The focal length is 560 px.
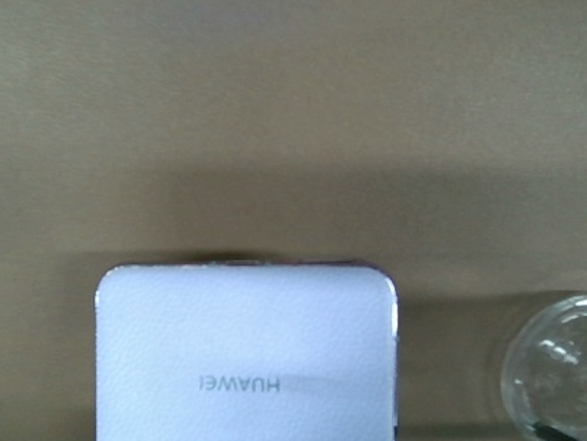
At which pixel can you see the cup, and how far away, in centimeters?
[586, 385], 20.5 centimeters

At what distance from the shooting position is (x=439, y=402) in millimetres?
198

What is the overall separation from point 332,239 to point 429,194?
36 millimetres

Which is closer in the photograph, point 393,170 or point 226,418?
point 226,418

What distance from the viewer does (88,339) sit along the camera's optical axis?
7.07 inches

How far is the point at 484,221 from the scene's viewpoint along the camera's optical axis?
0.192 m

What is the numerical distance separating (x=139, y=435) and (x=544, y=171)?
0.154m

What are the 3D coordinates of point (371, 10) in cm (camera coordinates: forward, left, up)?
(18.0, -2.4, 6.5)

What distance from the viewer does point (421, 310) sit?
193mm

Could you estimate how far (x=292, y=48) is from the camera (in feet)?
0.584

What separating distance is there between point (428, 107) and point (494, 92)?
23mm

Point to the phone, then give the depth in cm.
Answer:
(246, 378), 13.4 cm

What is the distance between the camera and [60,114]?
171mm

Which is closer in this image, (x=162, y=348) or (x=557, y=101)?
(x=162, y=348)

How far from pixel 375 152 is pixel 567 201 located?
72mm

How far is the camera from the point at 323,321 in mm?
135

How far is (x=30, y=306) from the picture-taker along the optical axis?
17.6 cm

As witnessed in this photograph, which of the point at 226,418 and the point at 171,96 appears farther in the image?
the point at 171,96

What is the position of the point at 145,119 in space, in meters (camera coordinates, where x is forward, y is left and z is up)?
(0.174, 0.046, 0.031)
